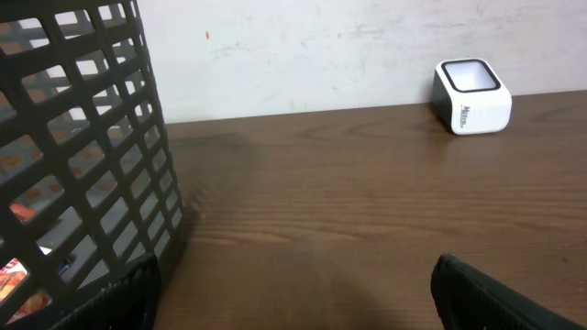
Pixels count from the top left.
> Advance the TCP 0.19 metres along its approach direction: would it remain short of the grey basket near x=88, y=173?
No
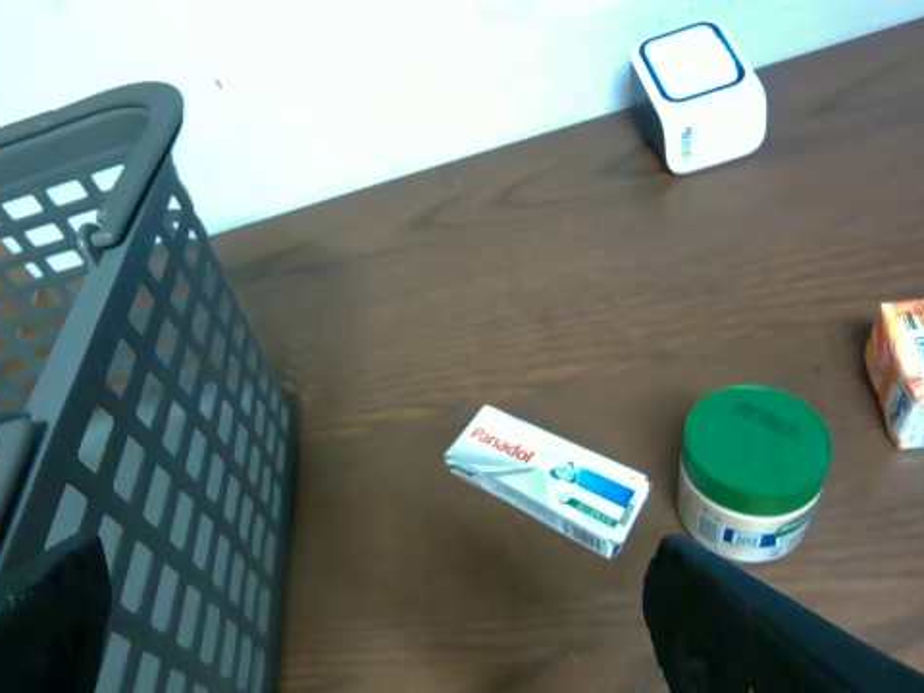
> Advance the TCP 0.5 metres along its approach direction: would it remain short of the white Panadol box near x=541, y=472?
No
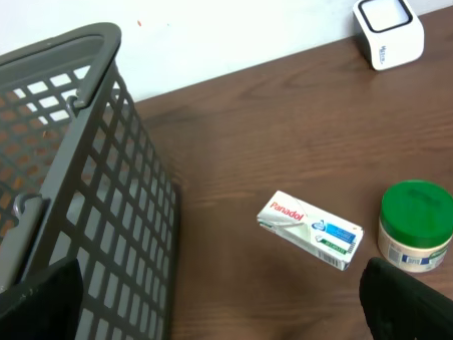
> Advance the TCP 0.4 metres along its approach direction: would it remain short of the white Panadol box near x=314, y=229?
No
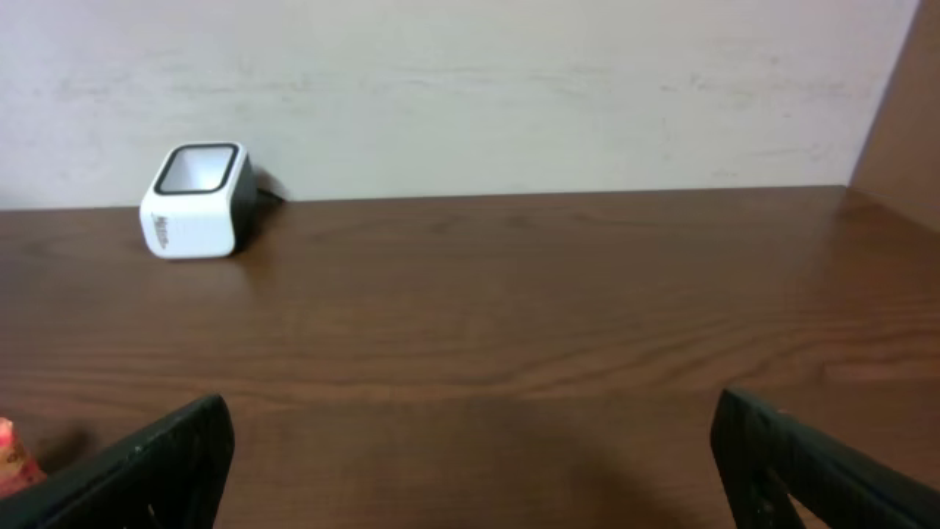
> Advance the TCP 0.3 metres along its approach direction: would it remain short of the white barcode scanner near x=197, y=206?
Yes
